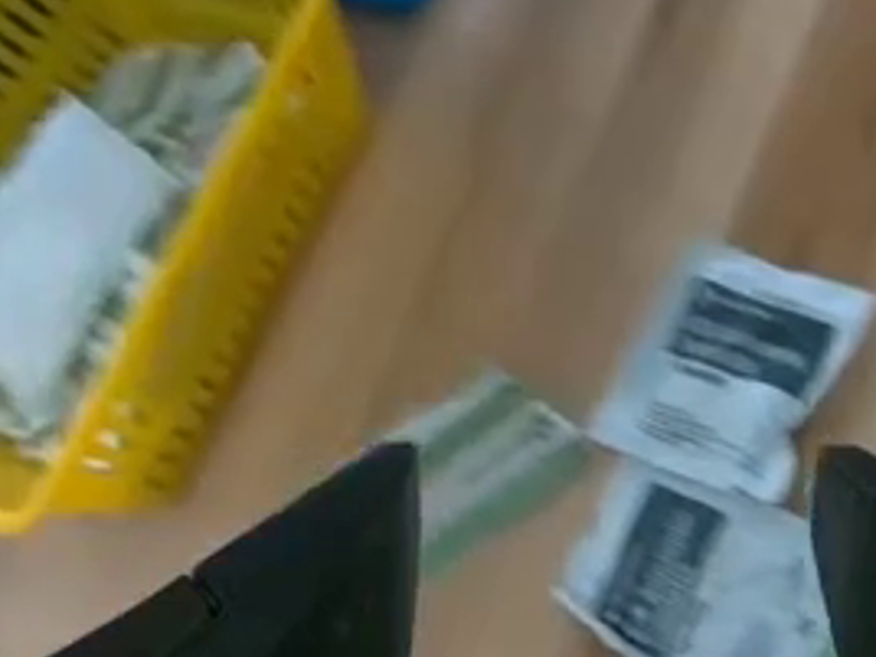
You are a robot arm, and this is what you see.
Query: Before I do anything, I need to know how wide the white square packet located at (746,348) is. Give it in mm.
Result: 44
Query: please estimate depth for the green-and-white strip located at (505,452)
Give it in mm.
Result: 256
